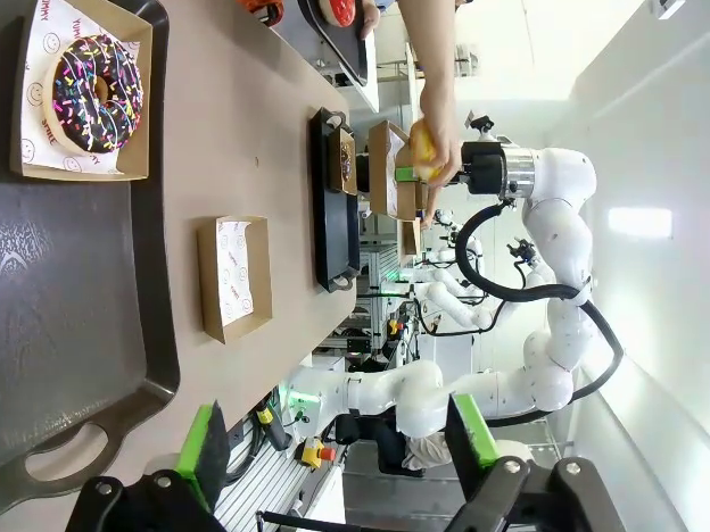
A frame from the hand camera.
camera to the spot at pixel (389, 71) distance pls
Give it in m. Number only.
3.900
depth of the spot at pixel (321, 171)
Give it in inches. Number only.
33.1
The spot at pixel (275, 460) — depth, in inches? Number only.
37.5
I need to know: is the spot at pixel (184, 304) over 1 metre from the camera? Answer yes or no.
No.
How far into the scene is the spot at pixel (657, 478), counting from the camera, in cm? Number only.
213.4
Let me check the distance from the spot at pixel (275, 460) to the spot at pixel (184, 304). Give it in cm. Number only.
69.2
